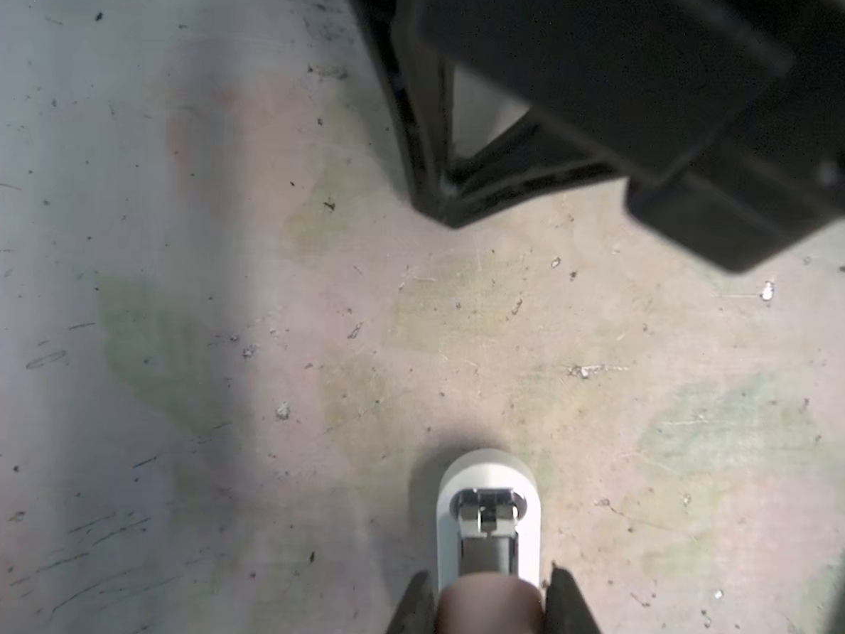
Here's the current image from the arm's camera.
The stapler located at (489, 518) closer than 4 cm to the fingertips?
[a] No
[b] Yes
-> [b] Yes
